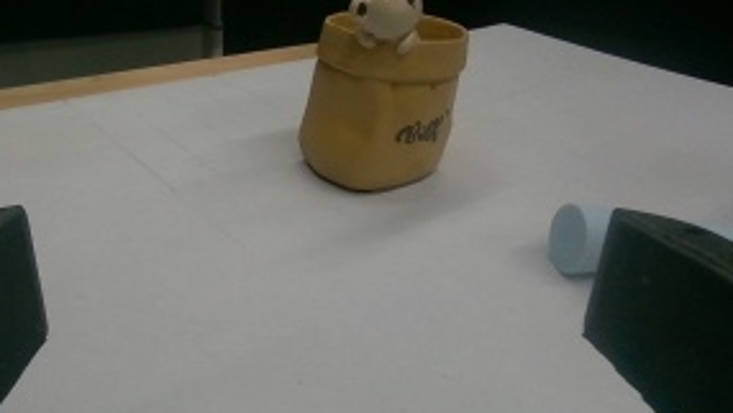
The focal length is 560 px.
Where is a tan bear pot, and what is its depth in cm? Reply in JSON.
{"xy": [383, 93], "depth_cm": 26.7}
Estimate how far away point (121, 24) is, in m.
1.648
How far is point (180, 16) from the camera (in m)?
1.732
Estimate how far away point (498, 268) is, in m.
0.249
